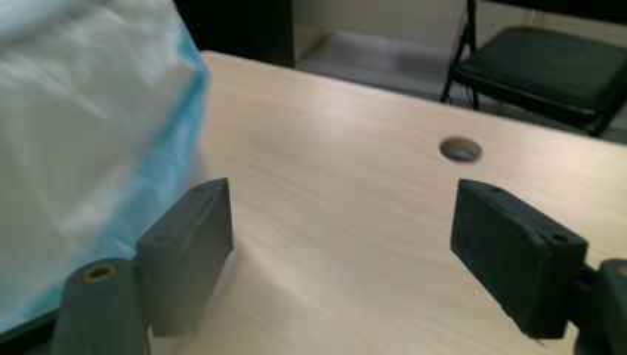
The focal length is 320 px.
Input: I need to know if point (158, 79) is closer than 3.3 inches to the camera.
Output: No
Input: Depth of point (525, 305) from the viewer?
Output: 2.8 inches
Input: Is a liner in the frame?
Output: Yes
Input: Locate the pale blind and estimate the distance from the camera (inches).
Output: I don't see any pale blind in this image.
